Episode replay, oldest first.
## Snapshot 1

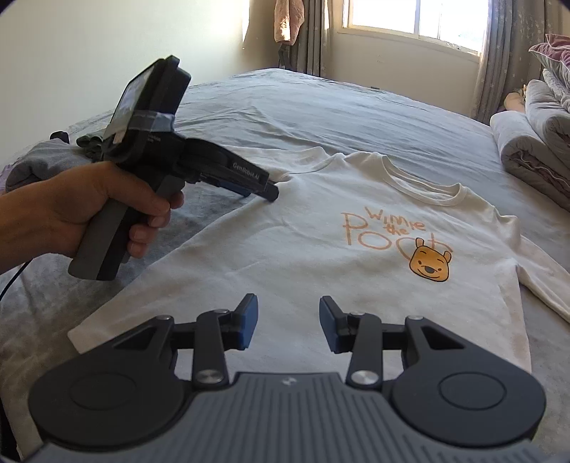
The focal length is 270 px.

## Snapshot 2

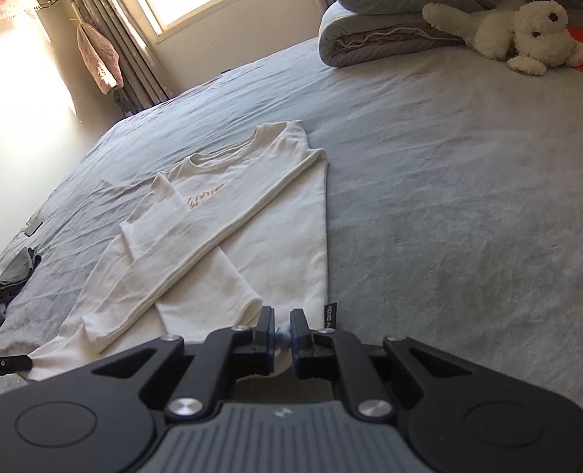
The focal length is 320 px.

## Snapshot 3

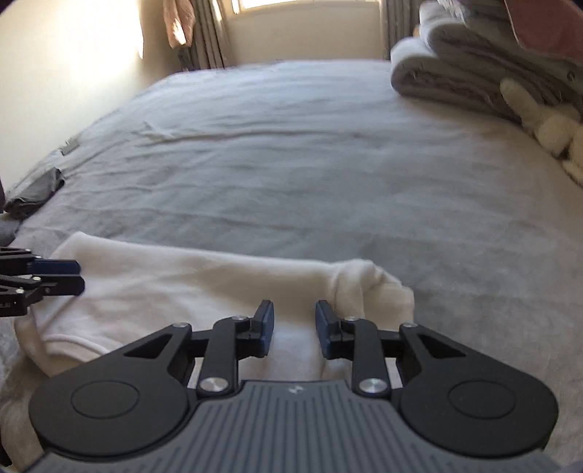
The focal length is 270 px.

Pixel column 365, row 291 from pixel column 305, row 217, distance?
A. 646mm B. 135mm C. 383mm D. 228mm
B.
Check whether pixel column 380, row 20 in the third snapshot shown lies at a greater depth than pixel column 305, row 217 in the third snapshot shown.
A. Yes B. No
A.
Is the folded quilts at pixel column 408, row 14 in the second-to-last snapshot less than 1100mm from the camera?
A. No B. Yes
B.
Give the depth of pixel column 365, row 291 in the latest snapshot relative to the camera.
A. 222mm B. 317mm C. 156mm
C.
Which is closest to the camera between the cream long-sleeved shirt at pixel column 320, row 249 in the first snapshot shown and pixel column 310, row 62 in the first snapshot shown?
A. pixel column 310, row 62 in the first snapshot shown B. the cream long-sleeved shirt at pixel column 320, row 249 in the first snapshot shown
B.
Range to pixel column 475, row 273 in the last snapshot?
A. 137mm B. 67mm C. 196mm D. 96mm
C.
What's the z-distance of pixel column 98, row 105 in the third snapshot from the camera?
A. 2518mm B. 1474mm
B.
